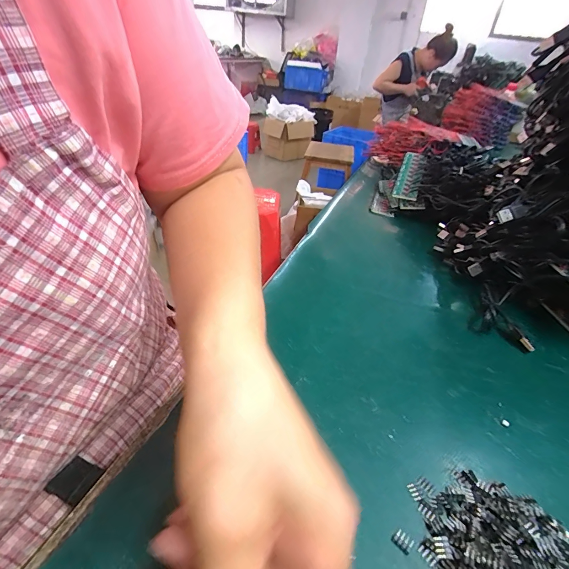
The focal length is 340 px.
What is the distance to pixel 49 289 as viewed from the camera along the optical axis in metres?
0.176

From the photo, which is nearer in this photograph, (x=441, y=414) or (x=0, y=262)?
(x=0, y=262)

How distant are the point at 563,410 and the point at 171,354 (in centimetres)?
34.6

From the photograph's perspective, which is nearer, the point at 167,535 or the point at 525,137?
the point at 167,535

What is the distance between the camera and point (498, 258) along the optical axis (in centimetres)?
36.8

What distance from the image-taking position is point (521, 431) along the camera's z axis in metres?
0.252

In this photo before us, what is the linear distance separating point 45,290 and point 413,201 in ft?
1.693

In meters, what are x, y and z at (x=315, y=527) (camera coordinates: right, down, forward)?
(0.012, 0.092, 0.129)

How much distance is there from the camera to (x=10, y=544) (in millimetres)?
216

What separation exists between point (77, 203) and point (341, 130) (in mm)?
2656

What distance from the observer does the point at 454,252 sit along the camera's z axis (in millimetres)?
443

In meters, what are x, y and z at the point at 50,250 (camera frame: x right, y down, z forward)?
(-0.119, -0.017, 0.174)

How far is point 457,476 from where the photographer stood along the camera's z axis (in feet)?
0.711

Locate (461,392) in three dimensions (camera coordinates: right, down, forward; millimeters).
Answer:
(144, 87, 278)

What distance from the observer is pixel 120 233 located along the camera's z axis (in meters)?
0.210

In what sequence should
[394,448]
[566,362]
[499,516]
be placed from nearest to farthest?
[499,516] < [394,448] < [566,362]

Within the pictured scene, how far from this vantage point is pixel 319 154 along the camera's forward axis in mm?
1887

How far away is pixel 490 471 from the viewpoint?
22.4 centimetres

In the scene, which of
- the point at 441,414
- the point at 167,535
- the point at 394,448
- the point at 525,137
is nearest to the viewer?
the point at 167,535

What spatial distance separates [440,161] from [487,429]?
1.565ft

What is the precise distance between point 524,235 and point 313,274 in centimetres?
22.5

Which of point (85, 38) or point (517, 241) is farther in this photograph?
point (517, 241)
